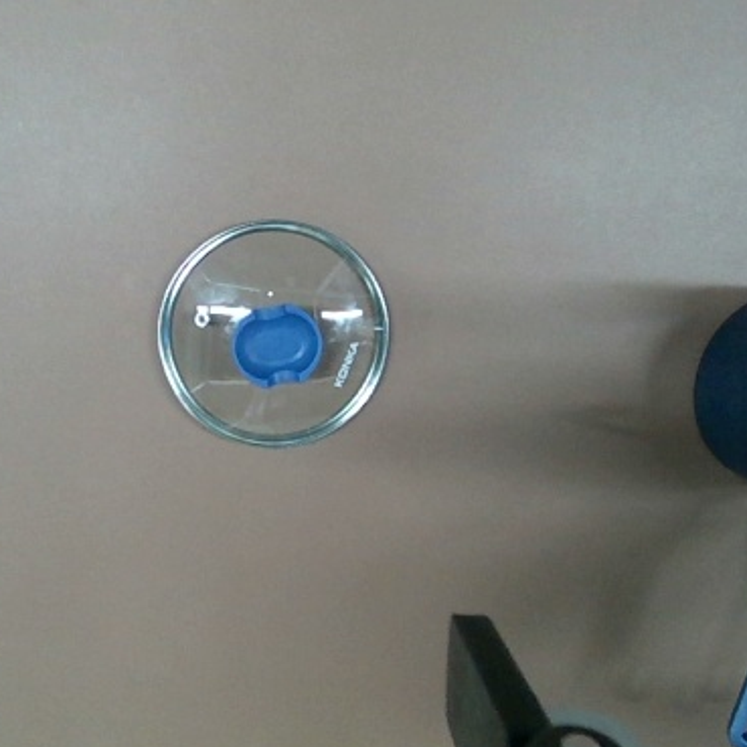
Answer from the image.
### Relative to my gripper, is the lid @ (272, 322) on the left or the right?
right

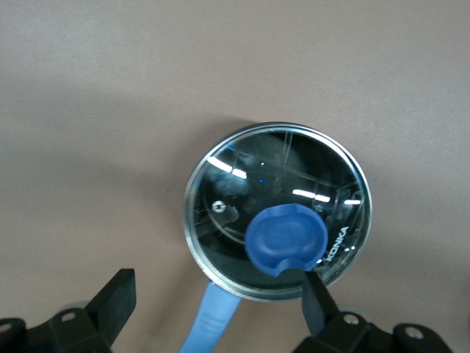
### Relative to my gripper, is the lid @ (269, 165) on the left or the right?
right

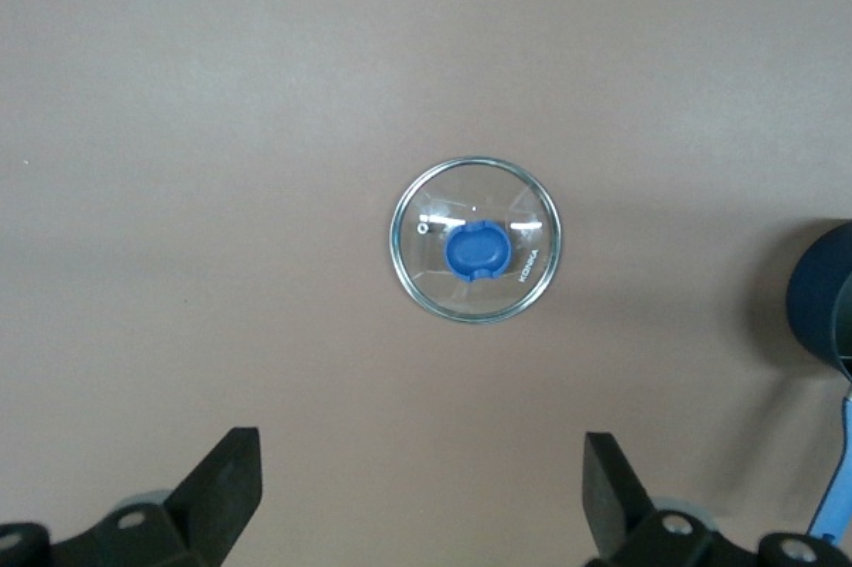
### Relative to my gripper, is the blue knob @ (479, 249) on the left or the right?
right

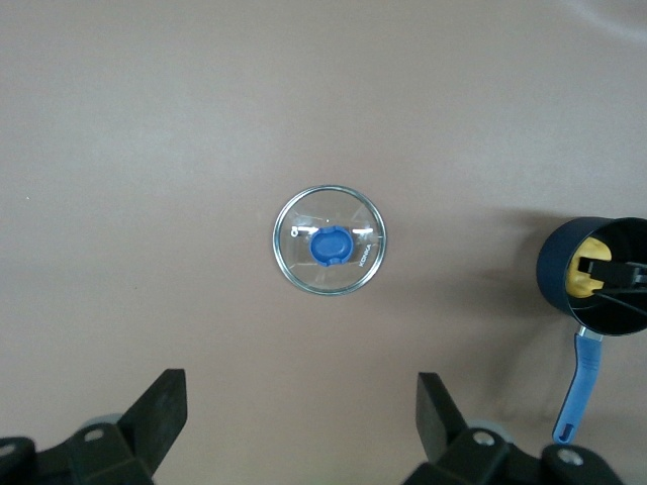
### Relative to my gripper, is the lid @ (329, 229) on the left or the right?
right

